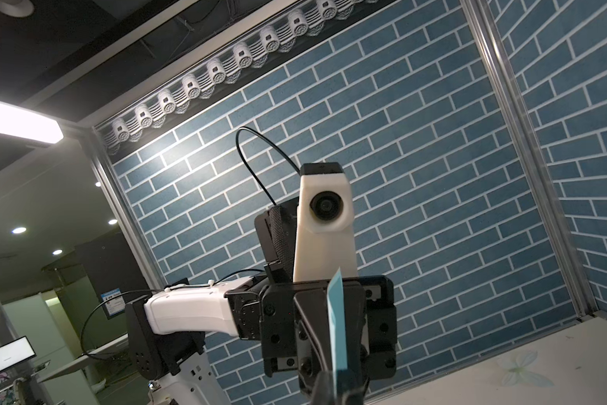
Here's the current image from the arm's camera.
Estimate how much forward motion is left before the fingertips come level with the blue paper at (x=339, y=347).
12 millimetres
